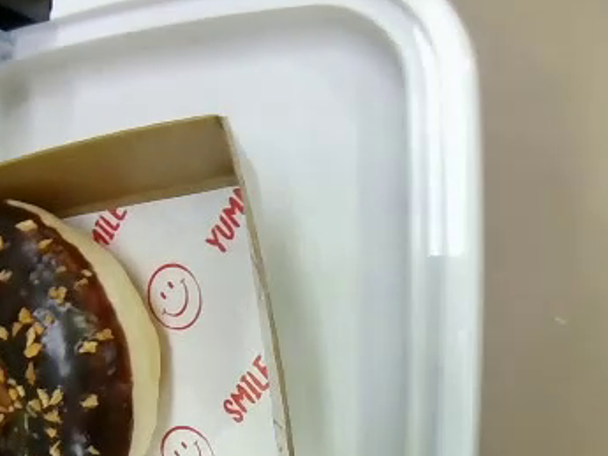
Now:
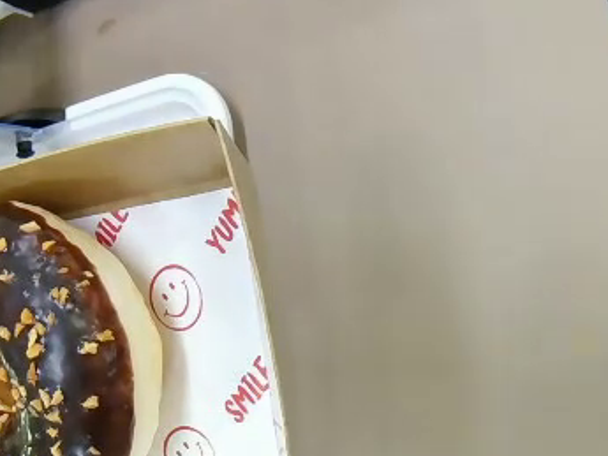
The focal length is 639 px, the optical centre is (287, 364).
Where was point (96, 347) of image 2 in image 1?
moved
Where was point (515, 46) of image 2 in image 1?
out of view
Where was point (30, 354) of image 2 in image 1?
moved
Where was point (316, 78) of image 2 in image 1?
out of view
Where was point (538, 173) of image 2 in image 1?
out of view
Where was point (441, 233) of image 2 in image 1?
out of view
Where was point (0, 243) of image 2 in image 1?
moved
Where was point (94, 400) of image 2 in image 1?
moved
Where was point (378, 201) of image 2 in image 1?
out of view
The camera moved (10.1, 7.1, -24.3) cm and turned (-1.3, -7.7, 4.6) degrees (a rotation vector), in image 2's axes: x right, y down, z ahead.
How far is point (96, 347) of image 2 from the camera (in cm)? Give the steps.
Match in image 1: it moved, so can't triangulate
Depth ≈ 15.2 cm
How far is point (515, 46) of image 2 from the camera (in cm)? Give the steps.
Match in image 1: out of view, so can't triangulate
Depth ≈ 34.4 cm
